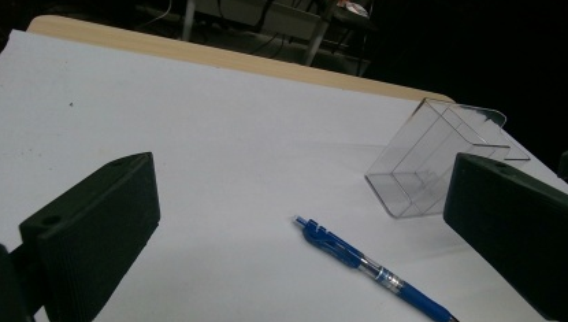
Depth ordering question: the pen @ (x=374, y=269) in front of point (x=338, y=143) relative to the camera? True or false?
True
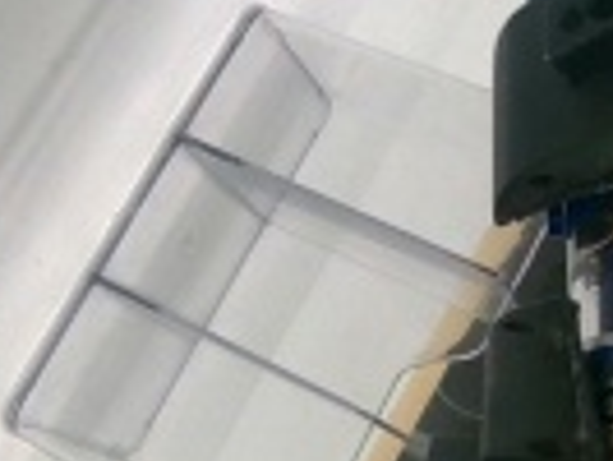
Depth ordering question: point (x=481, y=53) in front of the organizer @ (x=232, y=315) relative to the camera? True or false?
False
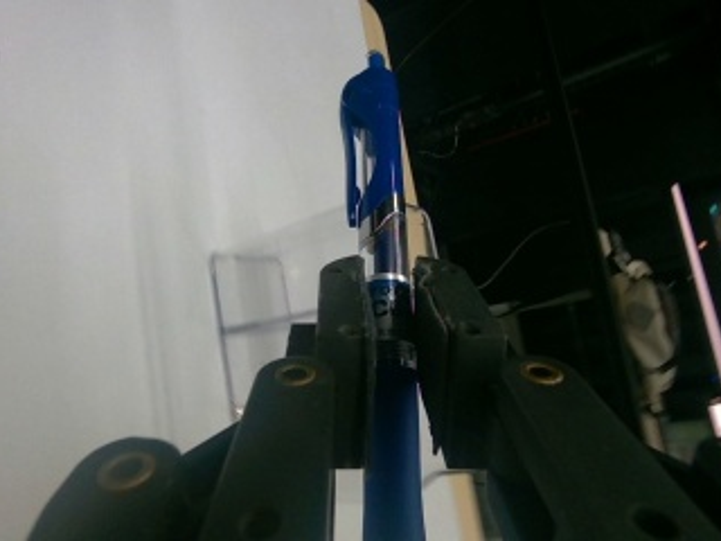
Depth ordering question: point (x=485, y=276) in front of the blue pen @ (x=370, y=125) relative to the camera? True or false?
False
